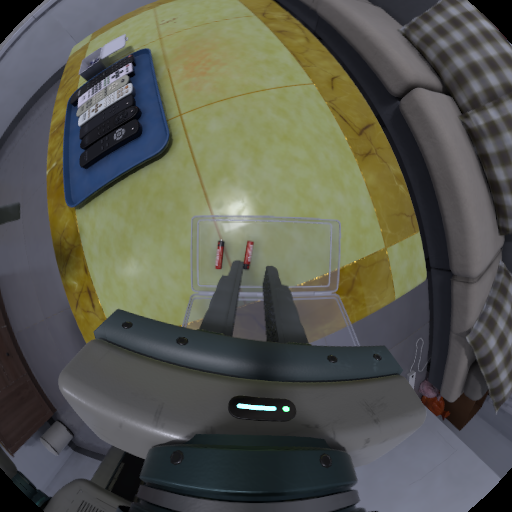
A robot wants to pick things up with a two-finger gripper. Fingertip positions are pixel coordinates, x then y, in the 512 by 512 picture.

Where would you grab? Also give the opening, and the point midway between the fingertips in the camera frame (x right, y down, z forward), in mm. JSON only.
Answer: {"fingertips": [[210, 253], [231, 254]], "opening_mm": 33, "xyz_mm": [-54, -3, 305]}

